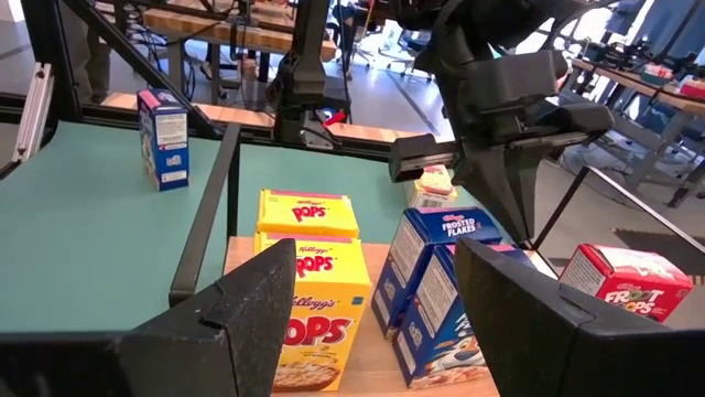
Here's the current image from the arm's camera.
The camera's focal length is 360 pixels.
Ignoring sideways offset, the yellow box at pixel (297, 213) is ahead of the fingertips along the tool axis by 13.7cm.
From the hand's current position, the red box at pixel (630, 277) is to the right.
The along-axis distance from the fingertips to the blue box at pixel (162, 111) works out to 35.9cm.
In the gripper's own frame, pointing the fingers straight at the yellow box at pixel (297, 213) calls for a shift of 4.8cm to the left and 4.5cm down.
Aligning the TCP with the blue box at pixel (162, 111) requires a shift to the left.
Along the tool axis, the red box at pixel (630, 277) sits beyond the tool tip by 13.7cm.
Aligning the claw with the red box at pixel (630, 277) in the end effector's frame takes 20.3cm to the right and 9.8cm down.
